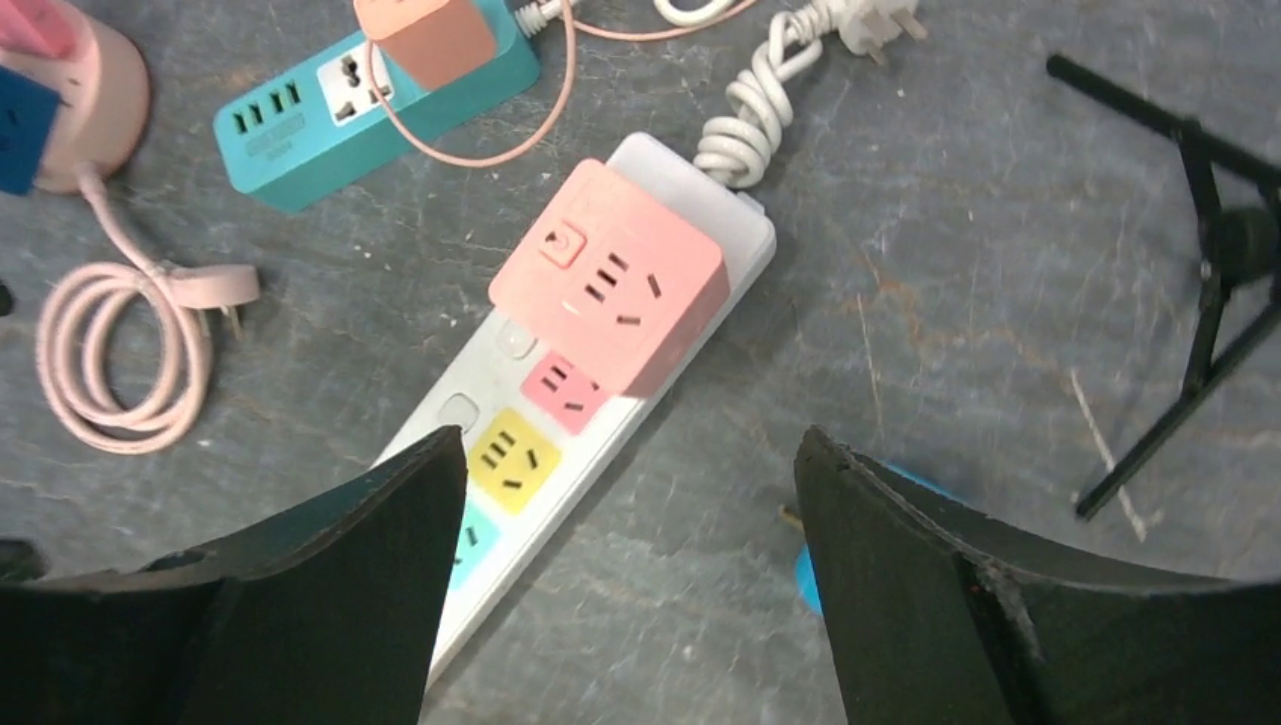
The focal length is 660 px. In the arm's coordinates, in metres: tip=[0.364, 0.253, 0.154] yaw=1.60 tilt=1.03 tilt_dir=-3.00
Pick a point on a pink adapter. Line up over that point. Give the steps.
Pink adapter: pixel (611, 283)
Spot straight below the gripper: (694, 444)
Offset right in the picture ≈ -0.018 m
Offset up in the picture ≈ 0.052 m
Picture right, in the arm's axes = (cos(yaw), sin(yaw)) = (cos(1.60), sin(1.60)) = (-0.029, 1.000)
Picture up, in the arm's axes = (-sin(yaw), cos(yaw)) = (-1.000, -0.029)
Move = offset right · picture right + offset up · picture up = -0.018 · (-0.029, 1.000) + 0.052 · (-1.000, -0.029) = (-0.051, -0.020) m
Goal = tip + move = (0.364, 0.253) + (-0.051, -0.020) = (0.313, 0.233) m
Distance to move = √((-0.051)² + (-0.020)²) = 0.055 m
Lined up before moving (within 0.02 m)? 0.055 ≥ 0.02, so no
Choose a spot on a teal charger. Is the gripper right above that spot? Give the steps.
Teal charger: pixel (304, 132)
Spot straight below the gripper: (694, 444)
Offset right in the picture ≈ -0.182 m
Offset up in the picture ≈ 0.147 m
Picture right, in the arm's axes = (cos(yaw), sin(yaw)) = (cos(1.60), sin(1.60)) = (-0.029, 1.000)
Picture up, in the arm's axes = (-sin(yaw), cos(yaw)) = (-1.000, -0.029)
Move = offset right · picture right + offset up · picture up = -0.182 · (-0.029, 1.000) + 0.147 · (-1.000, -0.029) = (-0.142, -0.186) m
Goal = tip + move = (0.364, 0.253) + (-0.142, -0.186) = (0.222, 0.067) m
Distance to move = √((-0.142)² + (-0.186)²) = 0.234 m
Lined up (within 0.02 m)? 0.234 ≥ 0.02, so no
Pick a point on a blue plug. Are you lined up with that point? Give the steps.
Blue plug: pixel (38, 97)
Spot straight below the gripper: (694, 444)
Offset right in the picture ≈ -0.332 m
Offset up in the picture ≈ 0.177 m
Picture right, in the arm's axes = (cos(yaw), sin(yaw)) = (cos(1.60), sin(1.60)) = (-0.029, 1.000)
Picture up, in the arm's axes = (-sin(yaw), cos(yaw)) = (-1.000, -0.029)
Move = offset right · picture right + offset up · picture up = -0.332 · (-0.029, 1.000) + 0.177 · (-1.000, -0.029) = (-0.167, -0.337) m
Goal = tip + move = (0.364, 0.253) + (-0.167, -0.337) = (0.197, -0.084) m
Distance to move = √((-0.167)² + (-0.337)²) = 0.376 m
Lined up (within 0.02 m)? 0.376 ≥ 0.02, so no
